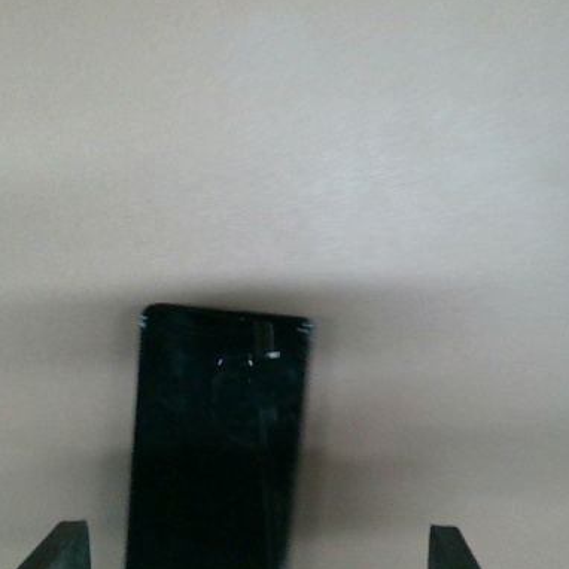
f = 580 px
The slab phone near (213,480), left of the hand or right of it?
Left.
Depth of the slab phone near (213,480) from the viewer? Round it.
About 0.24 meters.
